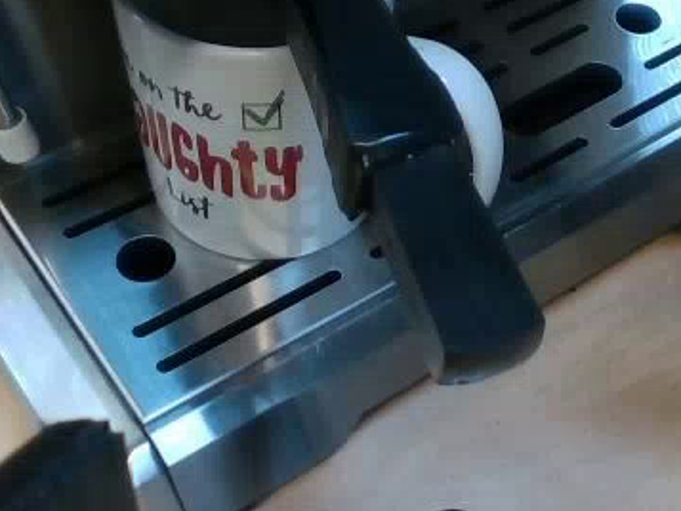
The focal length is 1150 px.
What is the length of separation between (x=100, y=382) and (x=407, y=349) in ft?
0.32

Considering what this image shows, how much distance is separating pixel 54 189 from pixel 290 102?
0.378 ft

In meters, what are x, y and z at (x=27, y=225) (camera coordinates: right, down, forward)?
(-0.102, -0.010, 0.393)

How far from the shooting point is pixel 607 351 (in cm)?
42.8

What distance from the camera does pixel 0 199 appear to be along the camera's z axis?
399 millimetres

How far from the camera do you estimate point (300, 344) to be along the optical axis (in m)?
0.37

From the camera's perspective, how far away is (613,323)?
1.427ft

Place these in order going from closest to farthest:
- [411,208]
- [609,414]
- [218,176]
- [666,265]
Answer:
[411,208]
[218,176]
[609,414]
[666,265]

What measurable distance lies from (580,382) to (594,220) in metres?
0.06

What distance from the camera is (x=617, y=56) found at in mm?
445

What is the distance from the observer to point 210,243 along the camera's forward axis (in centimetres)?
38.0

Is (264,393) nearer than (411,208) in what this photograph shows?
No

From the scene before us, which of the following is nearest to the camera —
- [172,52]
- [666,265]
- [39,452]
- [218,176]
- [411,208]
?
[39,452]

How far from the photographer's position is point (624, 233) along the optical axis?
1.403 feet

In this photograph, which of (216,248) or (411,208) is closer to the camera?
(411,208)

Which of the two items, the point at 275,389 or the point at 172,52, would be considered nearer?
the point at 172,52

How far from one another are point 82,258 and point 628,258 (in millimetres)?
209

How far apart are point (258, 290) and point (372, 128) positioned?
156 millimetres

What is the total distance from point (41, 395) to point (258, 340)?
0.216ft

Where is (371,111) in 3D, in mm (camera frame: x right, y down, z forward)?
(6, -29, 230)

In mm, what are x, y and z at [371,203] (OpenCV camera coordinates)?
(6, -10, 229)

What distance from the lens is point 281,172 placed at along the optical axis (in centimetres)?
34.5

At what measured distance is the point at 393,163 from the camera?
226 millimetres
